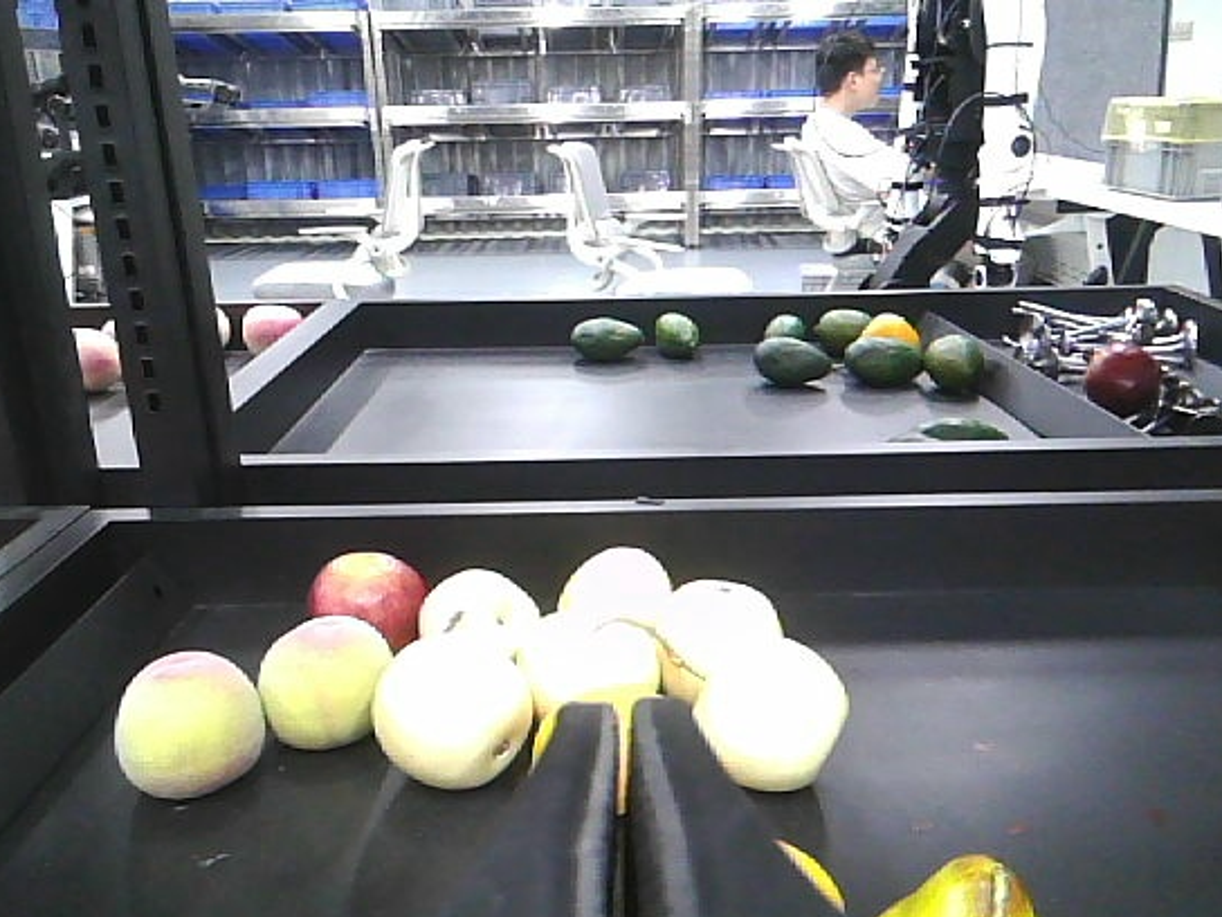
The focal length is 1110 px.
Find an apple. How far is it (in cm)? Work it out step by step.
Location: (452, 709)
Opposite edges: (385, 668), (514, 754)
Size in pixels = √((514 − 385)² + (754 − 668)²) = 155 px
Real size ≈ 8.4 cm
Distance = focal length × real size / size in pixels = 1110 × 8.4 / 155 = 60.2 cm
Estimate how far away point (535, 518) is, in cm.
81.2
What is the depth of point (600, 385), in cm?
139.0
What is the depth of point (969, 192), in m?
2.328
